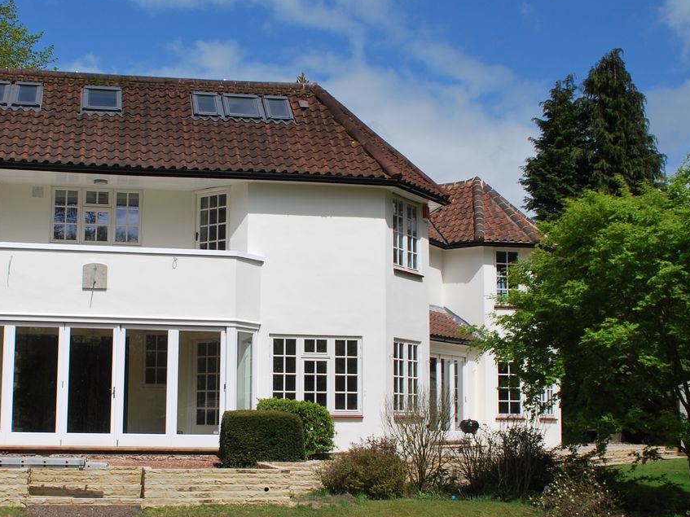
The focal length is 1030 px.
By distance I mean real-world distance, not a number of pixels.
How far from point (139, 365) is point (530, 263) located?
967 centimetres

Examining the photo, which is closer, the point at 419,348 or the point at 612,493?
the point at 612,493

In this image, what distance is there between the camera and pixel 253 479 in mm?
17021

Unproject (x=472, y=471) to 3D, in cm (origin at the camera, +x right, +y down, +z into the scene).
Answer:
(231, 390, 1900)

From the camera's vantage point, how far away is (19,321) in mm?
20777

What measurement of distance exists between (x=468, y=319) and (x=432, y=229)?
9.38 feet

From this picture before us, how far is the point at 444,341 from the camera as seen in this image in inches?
1063

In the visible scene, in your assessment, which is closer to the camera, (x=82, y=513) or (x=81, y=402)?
(x=82, y=513)

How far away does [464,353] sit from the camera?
2863cm

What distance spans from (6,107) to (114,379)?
24.4ft

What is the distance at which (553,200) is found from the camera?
145 ft

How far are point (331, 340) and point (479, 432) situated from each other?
6363 mm

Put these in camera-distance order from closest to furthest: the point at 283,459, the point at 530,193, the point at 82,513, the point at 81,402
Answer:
the point at 82,513 < the point at 283,459 < the point at 81,402 < the point at 530,193

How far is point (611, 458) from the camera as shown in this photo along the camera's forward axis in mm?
26319

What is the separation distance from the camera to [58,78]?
25.7 metres

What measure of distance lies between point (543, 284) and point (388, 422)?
5.99 metres

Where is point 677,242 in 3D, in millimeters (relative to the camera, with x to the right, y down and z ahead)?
(5062, -238, 16303)

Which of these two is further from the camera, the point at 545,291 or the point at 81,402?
the point at 81,402

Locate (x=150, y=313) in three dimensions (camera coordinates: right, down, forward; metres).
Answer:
(-4.09, 1.16, 21.46)

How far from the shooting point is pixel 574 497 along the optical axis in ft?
52.4

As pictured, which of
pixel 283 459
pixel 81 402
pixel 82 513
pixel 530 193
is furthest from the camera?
pixel 530 193

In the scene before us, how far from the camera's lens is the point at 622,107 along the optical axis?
43251 mm

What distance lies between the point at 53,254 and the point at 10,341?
201 centimetres
